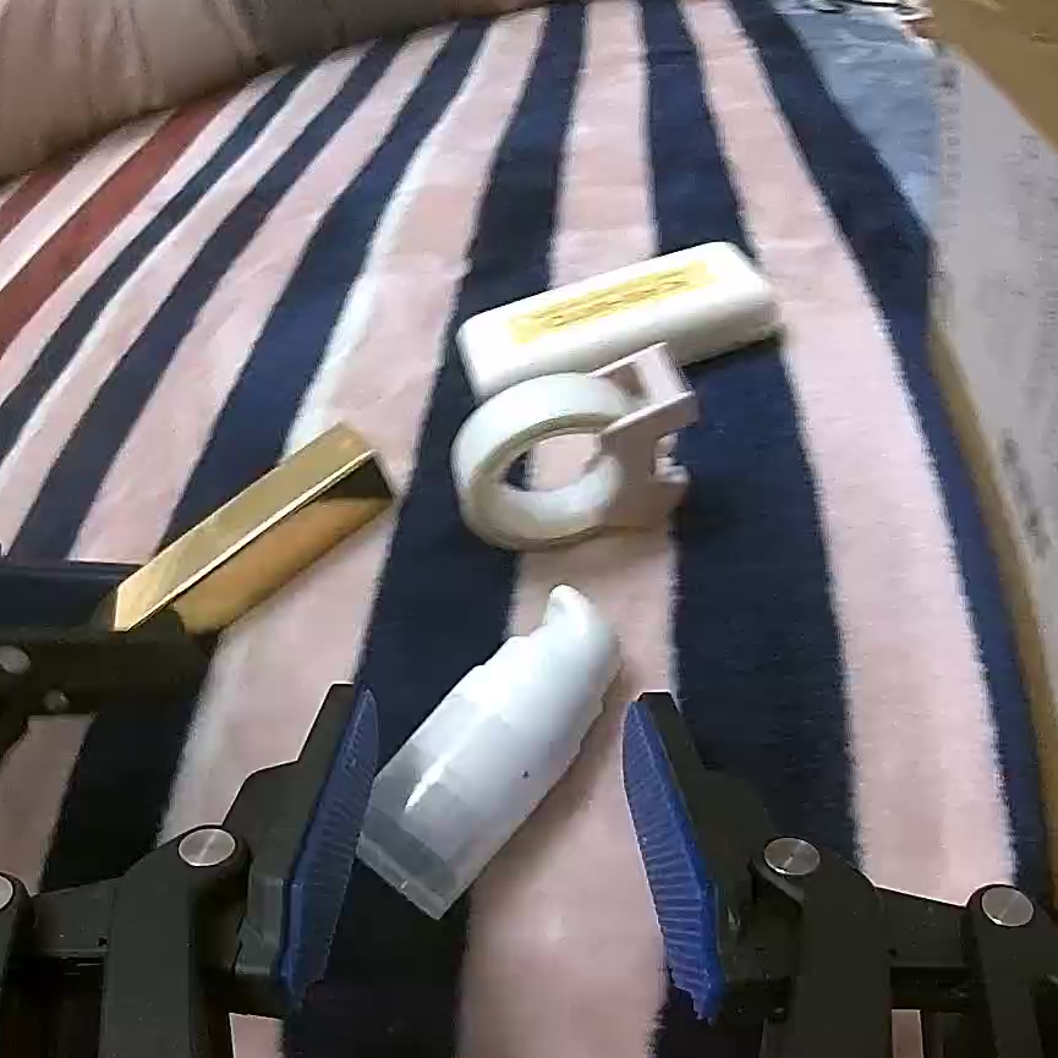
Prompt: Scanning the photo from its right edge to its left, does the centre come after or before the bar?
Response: before

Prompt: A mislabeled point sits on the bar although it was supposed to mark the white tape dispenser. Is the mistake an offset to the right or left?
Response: left

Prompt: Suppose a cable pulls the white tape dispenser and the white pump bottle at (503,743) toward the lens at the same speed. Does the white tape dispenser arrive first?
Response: no

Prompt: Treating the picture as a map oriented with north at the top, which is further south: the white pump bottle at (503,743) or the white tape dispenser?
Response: the white pump bottle

